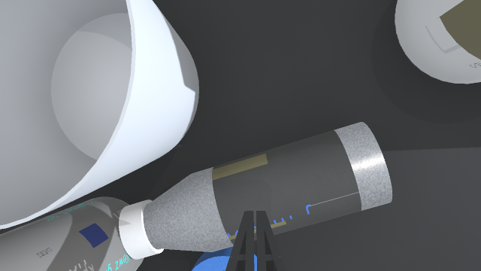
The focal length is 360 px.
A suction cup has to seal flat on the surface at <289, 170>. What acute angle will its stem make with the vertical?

29°

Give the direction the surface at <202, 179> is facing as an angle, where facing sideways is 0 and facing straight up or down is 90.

33°

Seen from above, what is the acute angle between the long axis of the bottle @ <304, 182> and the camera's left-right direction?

17°

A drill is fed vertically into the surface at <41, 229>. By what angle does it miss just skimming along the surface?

0°

